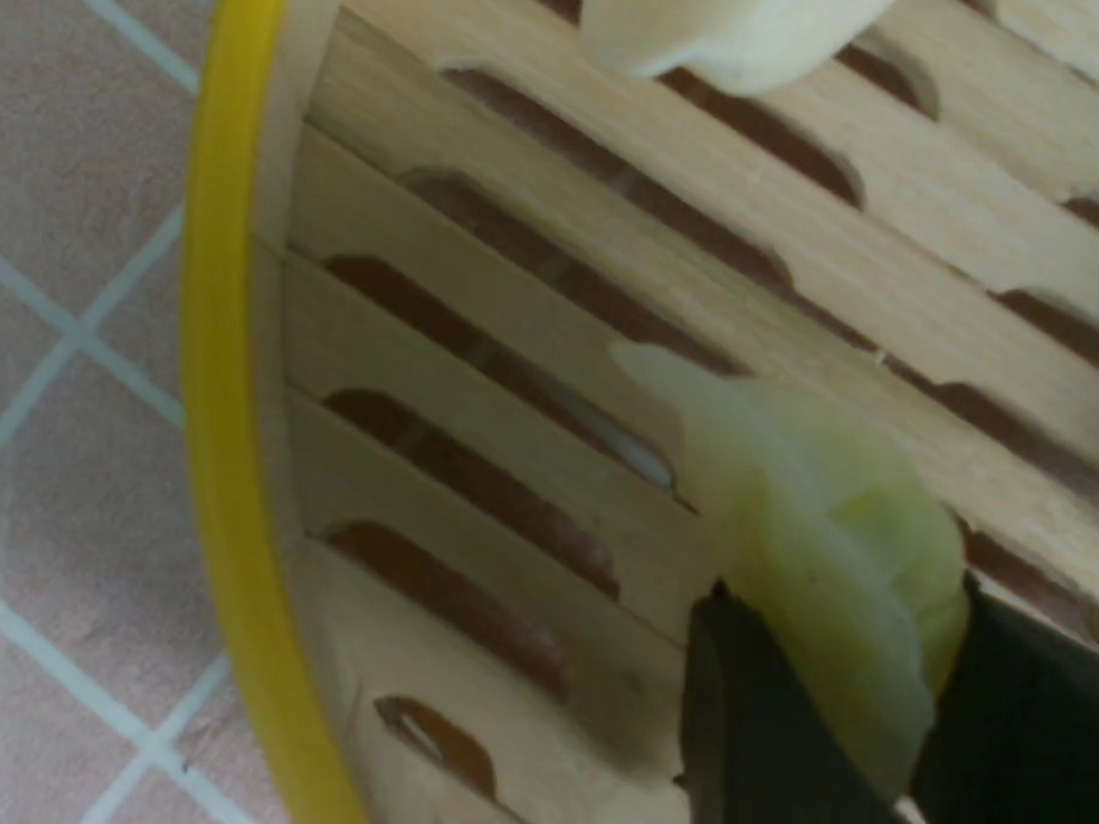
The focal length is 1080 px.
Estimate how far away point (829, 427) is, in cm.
11.9
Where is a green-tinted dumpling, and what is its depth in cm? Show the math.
Pixel: (822, 527)
Edges: (729, 588), (906, 459)
Size in the image = √((906 - 729)² + (588 - 459)²) = 219 px
Actual size ≈ 2.3 cm
Depth = focal length × actual size / size in the image = 1080 × 2.3 / 219 = 11.3 cm
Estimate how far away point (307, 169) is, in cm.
13.1
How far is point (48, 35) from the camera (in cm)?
16.1
